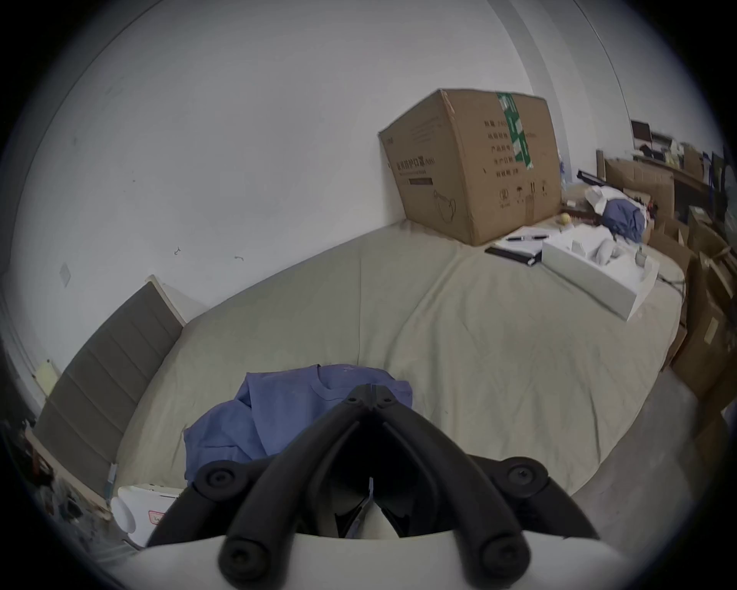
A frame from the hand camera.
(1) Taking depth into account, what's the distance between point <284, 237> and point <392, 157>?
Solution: It comes to 67.9cm.
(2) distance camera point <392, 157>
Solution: Roughly 93.9cm.
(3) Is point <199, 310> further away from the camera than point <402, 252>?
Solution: yes
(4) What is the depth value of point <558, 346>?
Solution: About 26.2cm from the camera.
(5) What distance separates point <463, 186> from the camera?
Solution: Around 55.2cm.
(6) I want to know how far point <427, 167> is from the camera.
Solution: Maybe 69.2cm.
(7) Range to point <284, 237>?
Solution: Around 105.1cm.
